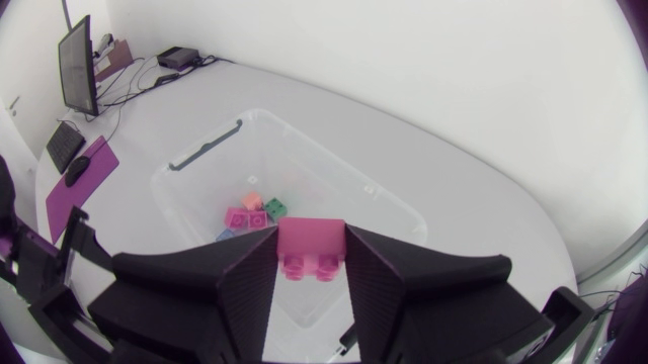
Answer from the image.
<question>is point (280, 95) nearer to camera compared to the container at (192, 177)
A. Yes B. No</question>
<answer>B</answer>
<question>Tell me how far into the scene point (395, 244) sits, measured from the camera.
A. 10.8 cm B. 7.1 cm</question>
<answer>B</answer>
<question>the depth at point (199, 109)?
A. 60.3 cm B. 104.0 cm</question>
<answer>A</answer>
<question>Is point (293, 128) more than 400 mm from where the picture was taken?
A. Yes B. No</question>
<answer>B</answer>
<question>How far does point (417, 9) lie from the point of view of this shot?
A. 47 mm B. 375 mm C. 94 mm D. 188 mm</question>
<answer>B</answer>
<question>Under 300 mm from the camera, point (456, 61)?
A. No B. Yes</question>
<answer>A</answer>
